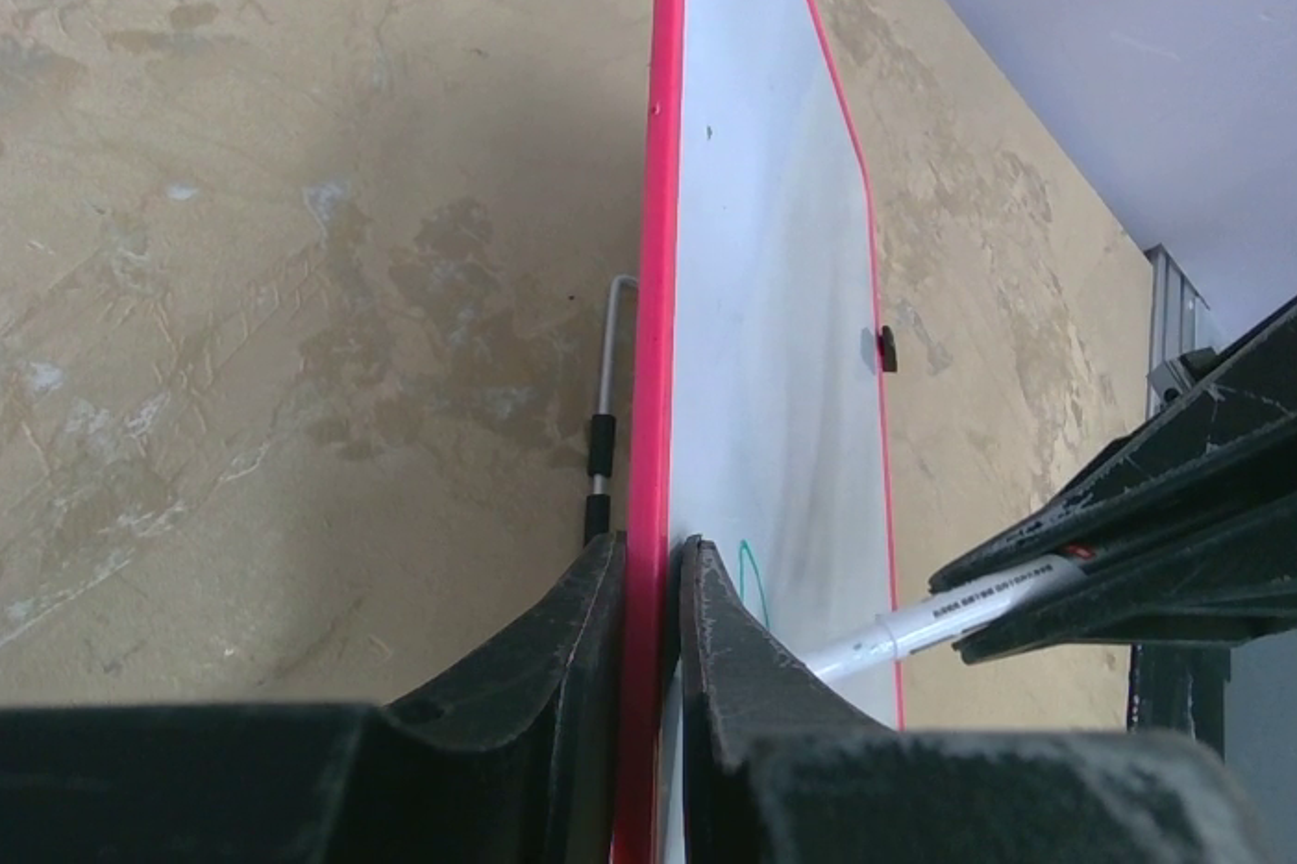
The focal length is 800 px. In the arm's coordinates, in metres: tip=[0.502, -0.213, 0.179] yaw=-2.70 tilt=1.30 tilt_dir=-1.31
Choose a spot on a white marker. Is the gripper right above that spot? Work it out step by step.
White marker: pixel (959, 609)
Going straight down, the gripper lands at: (415, 650)
Error right in the image: about 0.073 m
Error up in the image: about -0.004 m
Image right, in the arm's axes = (cos(yaw), sin(yaw)) = (cos(-2.70), sin(-2.70)) = (-0.904, -0.427)
Image up, in the arm's axes = (-sin(yaw), cos(yaw)) = (0.427, -0.904)
Move = error right * image right + error up * image up = 0.073 * (-0.904, -0.427) + (-0.004) * (0.427, -0.904) = (-0.068, -0.028) m
Target = tip + move = (0.502, -0.213) + (-0.068, -0.028) = (0.434, -0.241) m
Distance to move = sqrt((-0.068)^2 + (-0.028)^2) = 0.074 m
Lined up (within 0.02 m)? 0.074 >= 0.02, so no
